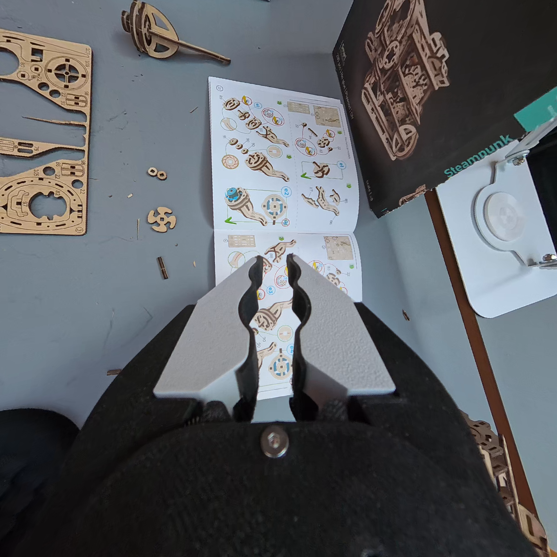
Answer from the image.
Prompt: For this image, is the camera closer to the wooden parts sheet at <49, 147> or not, when compared with the white stand at <497, 226>?
Response: Yes.

Prompt: distance from camera to the open instruction booklet at <280, 168> (cm)? Digits only.
Response: 21.9

Prompt: Say the depth of the dark model box at <437, 90>. I need it in cm. Digits only.
Response: 16.3

Prompt: Estimate the true distance between the open instruction booklet at <280, 168> and the dark model box at <437, 90>. I need it in cm. Digits only.
Response: 12.6

